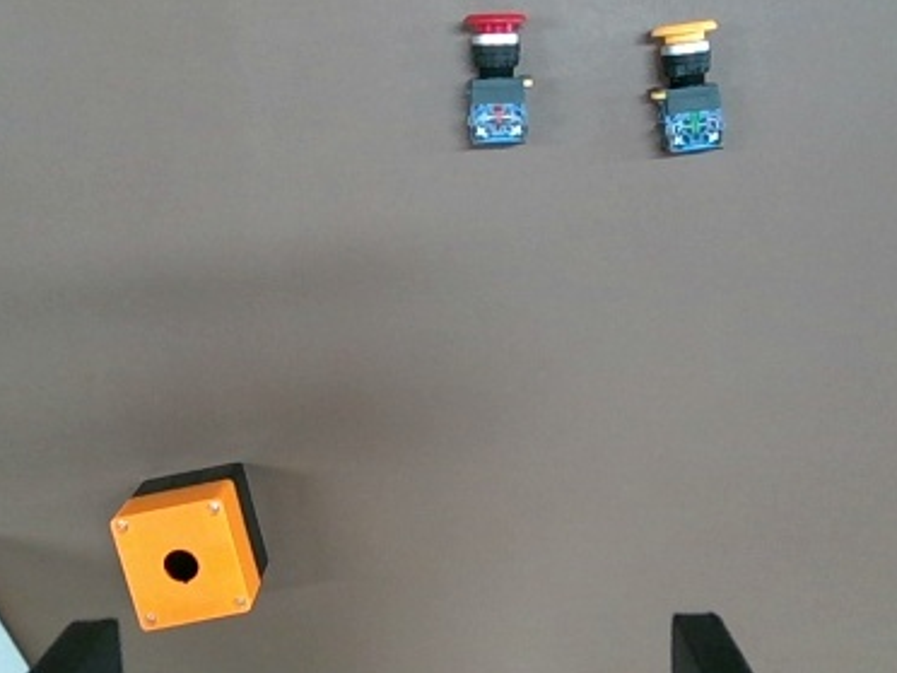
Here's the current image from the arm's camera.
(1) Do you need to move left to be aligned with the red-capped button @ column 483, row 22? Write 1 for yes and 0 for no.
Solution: 0
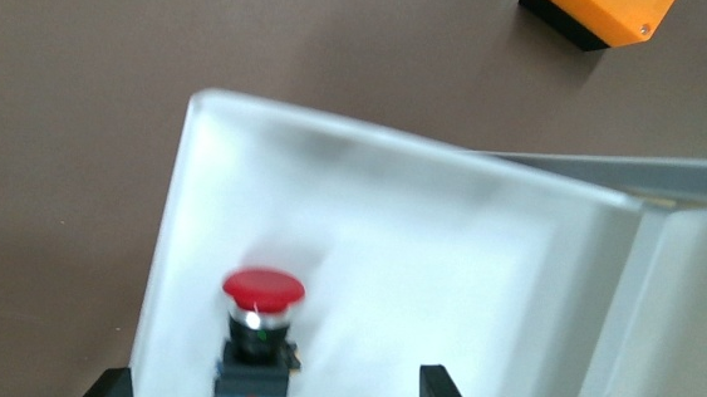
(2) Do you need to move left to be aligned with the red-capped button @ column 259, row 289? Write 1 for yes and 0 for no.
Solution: 1
